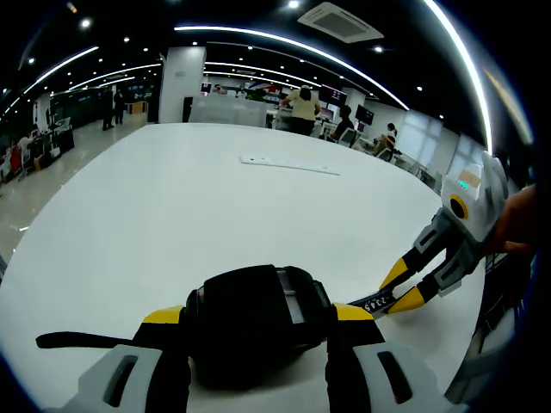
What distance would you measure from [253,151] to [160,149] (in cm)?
27.7

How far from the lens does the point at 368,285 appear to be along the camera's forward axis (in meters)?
0.194

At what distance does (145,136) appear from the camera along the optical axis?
0.535 metres

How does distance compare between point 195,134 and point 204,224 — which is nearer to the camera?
point 204,224

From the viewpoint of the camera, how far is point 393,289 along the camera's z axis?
0.629ft

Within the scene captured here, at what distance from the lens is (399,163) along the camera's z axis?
4.421 m

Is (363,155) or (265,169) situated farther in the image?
(363,155)

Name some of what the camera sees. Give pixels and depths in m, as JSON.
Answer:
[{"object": "black tape measure case", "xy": [259, 331], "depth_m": 0.065}]

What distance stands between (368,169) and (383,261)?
0.652m

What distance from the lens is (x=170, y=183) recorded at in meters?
0.293

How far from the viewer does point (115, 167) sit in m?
0.311

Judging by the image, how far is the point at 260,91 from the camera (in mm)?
5063

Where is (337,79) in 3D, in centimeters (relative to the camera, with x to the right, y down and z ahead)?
(273.2, -531.1, 507.9)

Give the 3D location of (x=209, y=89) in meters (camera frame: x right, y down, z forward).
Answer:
(-1.870, -4.294, 4.734)

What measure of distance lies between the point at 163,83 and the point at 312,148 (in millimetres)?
5616

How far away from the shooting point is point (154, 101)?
389.8cm

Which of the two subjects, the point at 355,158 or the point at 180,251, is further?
the point at 355,158

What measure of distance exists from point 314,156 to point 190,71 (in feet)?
18.791
